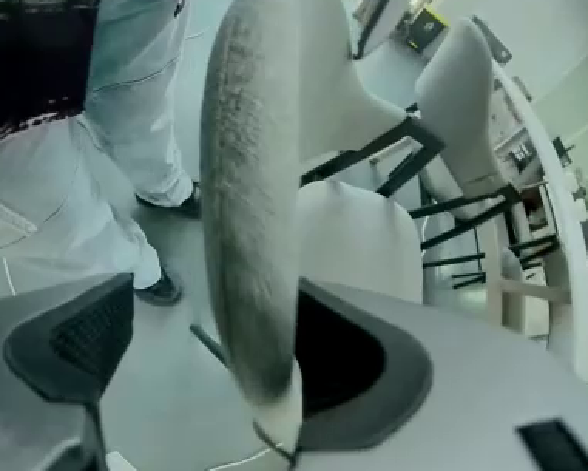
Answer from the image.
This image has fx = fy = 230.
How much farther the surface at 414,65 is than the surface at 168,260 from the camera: 1652 millimetres.
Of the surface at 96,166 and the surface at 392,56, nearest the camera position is the surface at 96,166.
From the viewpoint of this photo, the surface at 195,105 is 884 millimetres away.
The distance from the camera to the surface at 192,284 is 768 millimetres.
